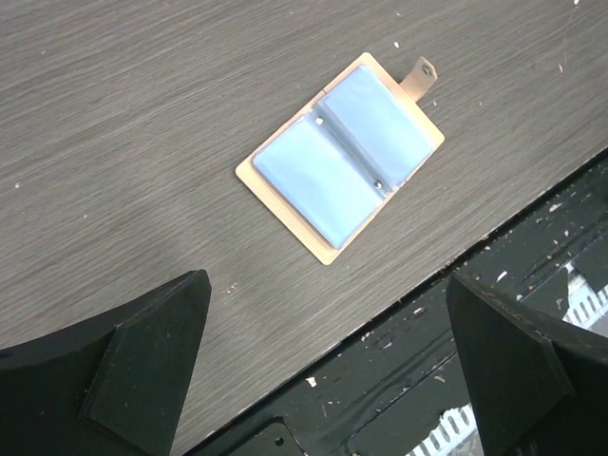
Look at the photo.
**Question:** How far from the camera would you say the card holder near x=340, y=158 is?
(A) 0.33m (B) 0.69m
**Answer:** (A)

**Question:** How far from the camera would you say the surface at x=41, y=411 is?
(A) 0.07m (B) 0.14m
**Answer:** (A)

**Question:** What is the distance between the camera and the surface at x=596, y=140?
(A) 0.80m (B) 0.40m
**Answer:** (B)

**Question:** Please tell me whether the surface at x=479, y=177 or the surface at x=129, y=48 is farther from the camera.
(A) the surface at x=479, y=177 (B) the surface at x=129, y=48
**Answer:** (A)

**Question:** Checking: how far is the surface at x=0, y=217 from my camera right now?
(A) 0.28m (B) 0.62m (C) 0.13m (D) 0.06m
**Answer:** (A)

**Question:** What is the true 3D distance from the card holder near x=340, y=158 to the surface at x=20, y=323?
(A) 0.25m (B) 0.14m (C) 0.46m (D) 0.86m
**Answer:** (A)

**Question:** Which has more distance from the camera: the surface at x=20, y=323 or the surface at x=548, y=199?
(A) the surface at x=20, y=323 (B) the surface at x=548, y=199
**Answer:** (B)

